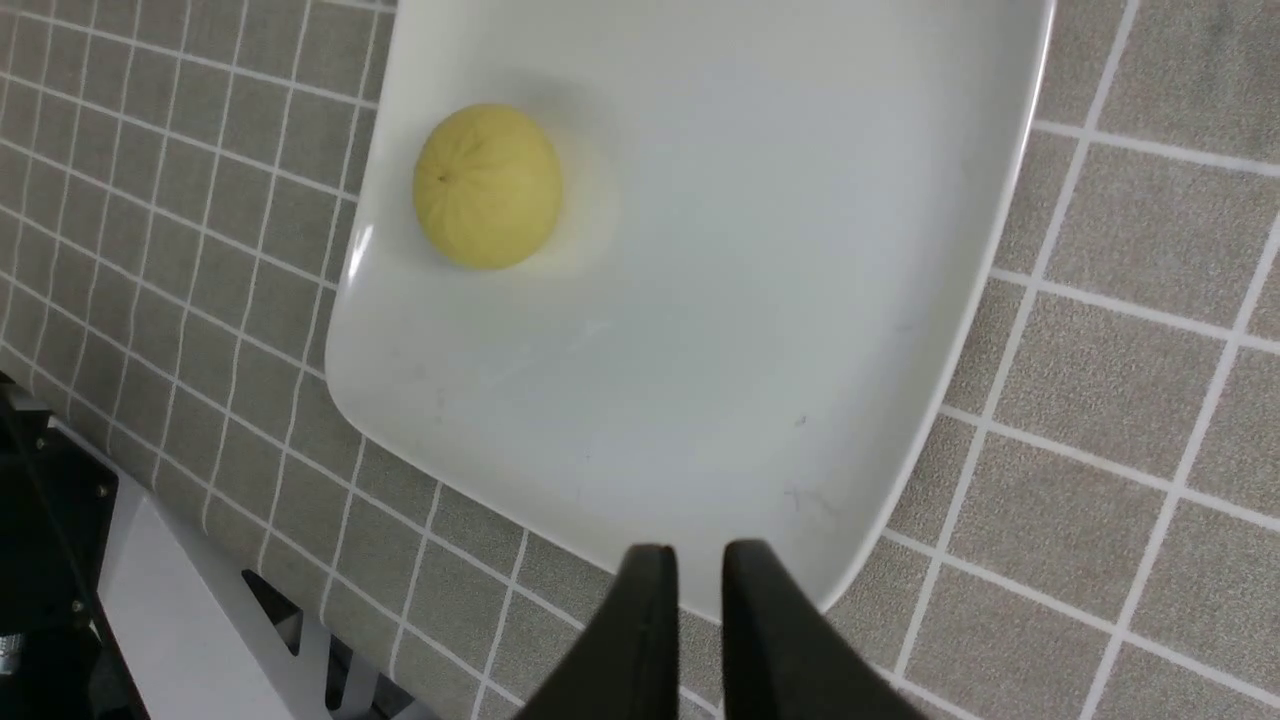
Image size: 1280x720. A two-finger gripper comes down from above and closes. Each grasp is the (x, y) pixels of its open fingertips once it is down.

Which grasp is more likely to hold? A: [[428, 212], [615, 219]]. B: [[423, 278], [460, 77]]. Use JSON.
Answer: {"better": "A", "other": "slips"}

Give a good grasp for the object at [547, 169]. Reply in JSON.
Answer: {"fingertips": [[505, 292], [521, 93]]}

